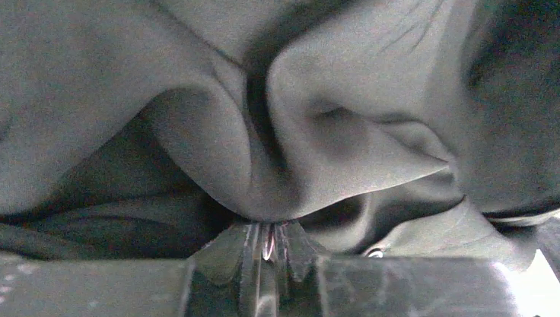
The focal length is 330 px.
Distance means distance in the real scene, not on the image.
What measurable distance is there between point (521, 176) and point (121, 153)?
0.681 feet

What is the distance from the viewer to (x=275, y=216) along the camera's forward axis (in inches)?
4.58

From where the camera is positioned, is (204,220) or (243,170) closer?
(243,170)

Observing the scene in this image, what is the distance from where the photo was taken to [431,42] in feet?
0.580

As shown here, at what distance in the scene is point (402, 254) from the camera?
181 mm

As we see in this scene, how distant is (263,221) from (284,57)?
0.195ft

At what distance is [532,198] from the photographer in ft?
0.613

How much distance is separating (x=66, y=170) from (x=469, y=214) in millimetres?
189

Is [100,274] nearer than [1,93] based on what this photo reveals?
Yes

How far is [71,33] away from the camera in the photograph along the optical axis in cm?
8.2

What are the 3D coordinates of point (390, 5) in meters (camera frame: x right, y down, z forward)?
(0.041, -0.057, 0.125)

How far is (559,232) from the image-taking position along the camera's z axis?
255 mm

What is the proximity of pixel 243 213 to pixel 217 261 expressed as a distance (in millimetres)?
37

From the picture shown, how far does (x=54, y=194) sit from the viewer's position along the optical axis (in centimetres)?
9.9

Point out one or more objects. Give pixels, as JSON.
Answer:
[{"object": "brooch", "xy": [271, 242]}]

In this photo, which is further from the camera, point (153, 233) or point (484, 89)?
point (484, 89)

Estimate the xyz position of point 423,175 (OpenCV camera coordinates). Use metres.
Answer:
(0.068, 0.008, 0.158)

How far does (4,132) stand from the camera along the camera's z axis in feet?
0.286
